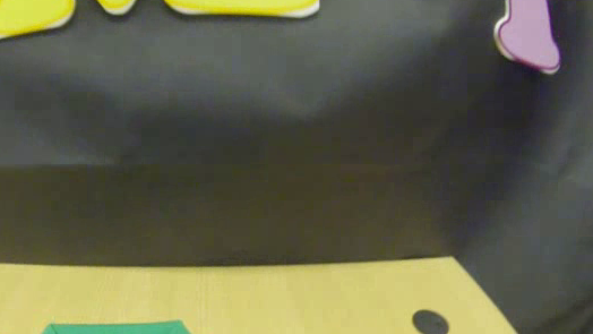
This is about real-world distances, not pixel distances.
From the spot at (362,214) to the spot at (336,328) it is sixteen centimetres.
Between the spot at (31,239) and the spot at (206,200), the distance is twenty-three centimetres.
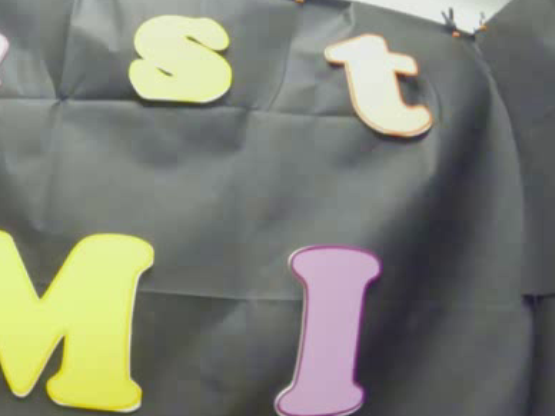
From the spot at (80,175) to the spot at (351,22) it is seventy-seven centimetres.
Between the spot at (219,269) and the spot at (2,268), the distance is thirty-five centimetres.
